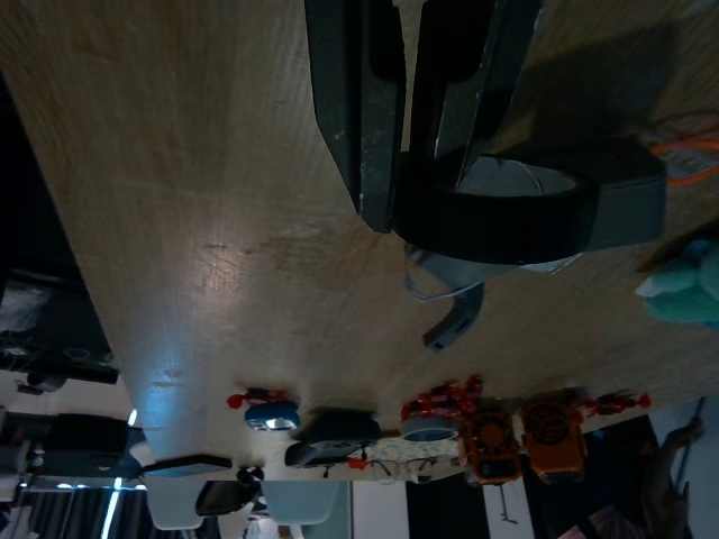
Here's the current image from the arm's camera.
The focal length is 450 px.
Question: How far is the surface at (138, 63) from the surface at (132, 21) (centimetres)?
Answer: The distance is about 1.5 centimetres.

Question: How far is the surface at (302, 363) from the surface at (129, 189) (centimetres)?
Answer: The distance is about 25.3 centimetres.

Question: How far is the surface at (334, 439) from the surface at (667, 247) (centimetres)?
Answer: The distance is about 42.8 centimetres.

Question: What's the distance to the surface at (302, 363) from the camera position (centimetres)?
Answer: Depth: 42.5 centimetres.

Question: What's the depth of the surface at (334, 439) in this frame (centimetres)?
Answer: I'd estimate 56.3 centimetres.

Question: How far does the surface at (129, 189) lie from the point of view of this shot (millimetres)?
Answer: Around 212 millimetres.

